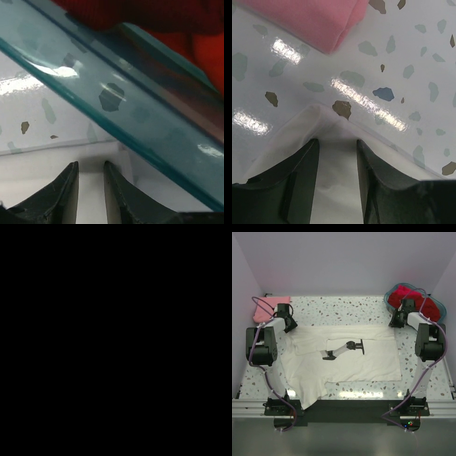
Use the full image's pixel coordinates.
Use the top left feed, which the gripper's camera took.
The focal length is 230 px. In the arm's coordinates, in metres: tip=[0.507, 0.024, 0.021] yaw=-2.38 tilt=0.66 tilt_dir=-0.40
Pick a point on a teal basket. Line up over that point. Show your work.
Teal basket: pixel (147, 107)
Where the gripper would land: (94, 164)
Offset right in the image ≈ 0.039 m
Offset up in the image ≈ 0.051 m
Image right, in the arm's axes = (cos(yaw), sin(yaw)) = (cos(-2.38), sin(-2.38)) = (-0.724, -0.690)
Image up, in the arm's axes = (-sin(yaw), cos(yaw)) = (0.690, -0.724)
Move = offset right · image right + offset up · image up = 0.039 · (-0.724, -0.690) + 0.051 · (0.690, -0.724) = (0.007, -0.064) m
Target = tip + move = (0.507, 0.024) + (0.007, -0.064) = (0.514, -0.040) m
Distance to move = √(0.007² + (-0.064)²) = 0.064 m
Lined up already (within 0.02 m)? 0.064 ≥ 0.02, so no
